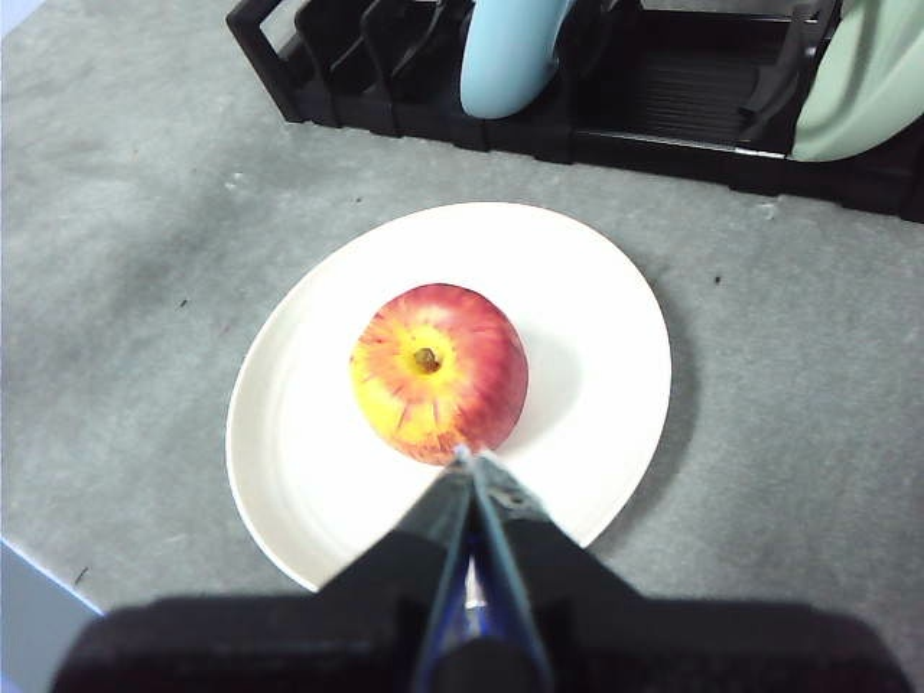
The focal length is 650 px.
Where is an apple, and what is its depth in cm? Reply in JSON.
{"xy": [438, 360], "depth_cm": 24.7}
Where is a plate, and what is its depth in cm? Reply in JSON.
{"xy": [319, 487], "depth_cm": 29.2}
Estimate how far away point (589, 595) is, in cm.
8.0
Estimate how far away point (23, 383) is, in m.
0.39
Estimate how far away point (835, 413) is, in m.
0.26
